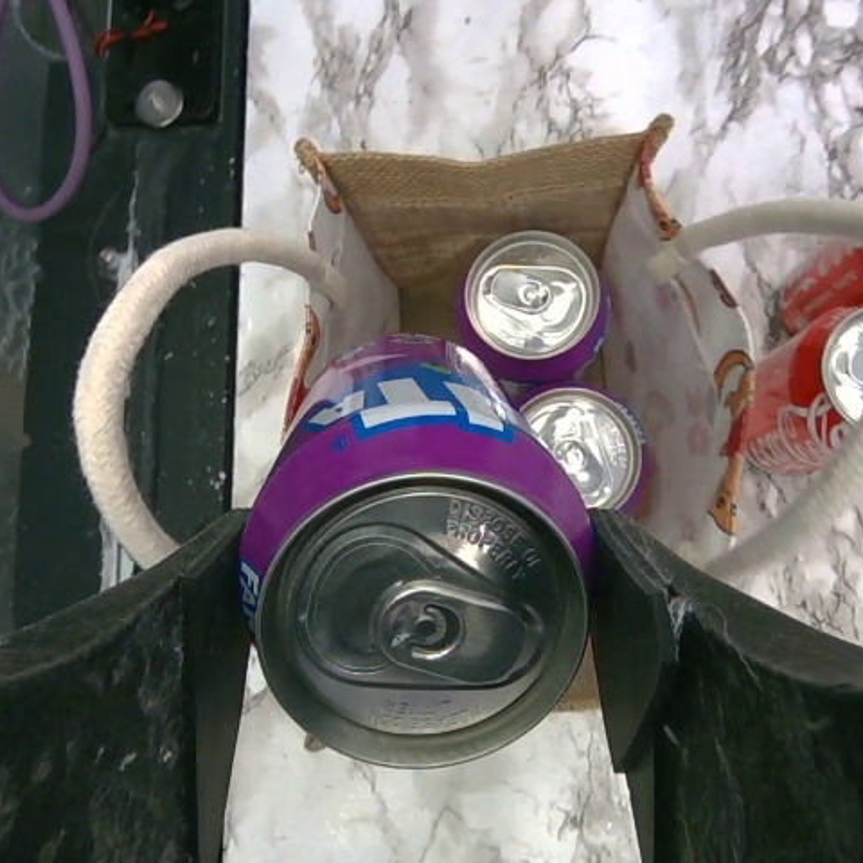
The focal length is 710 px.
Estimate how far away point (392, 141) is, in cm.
42.2
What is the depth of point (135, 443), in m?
0.41
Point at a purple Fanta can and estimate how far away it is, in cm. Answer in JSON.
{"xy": [416, 552], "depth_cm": 11.2}
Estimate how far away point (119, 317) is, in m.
0.16
